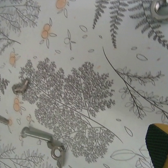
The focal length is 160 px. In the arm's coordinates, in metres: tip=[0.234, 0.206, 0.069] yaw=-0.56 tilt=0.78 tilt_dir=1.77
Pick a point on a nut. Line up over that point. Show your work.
Nut: at (56, 152)
Going straight down, the gripper lands at: (106, 116)
Offset right in the image: about -0.055 m
Offset up in the image: about -0.043 m
Image right, in the arm's axes = (cos(yaw), sin(yaw)) = (cos(-0.56), sin(-0.56)) = (0.847, -0.531)
Image up, in the arm's axes = (-sin(yaw), cos(yaw)) = (0.531, 0.847)
Move = offset right * image right + offset up * image up = -0.055 * (0.847, -0.531) + (-0.043) * (0.531, 0.847) = (-0.069, -0.007) m
Target = tip + move = (0.234, 0.206) + (-0.069, -0.007) = (0.165, 0.199) m
Length of the move = sqrt((-0.069)^2 + (-0.007)^2) = 0.069 m
Lined up before moving (within 0.02 m)? 0.069 >= 0.02, so no
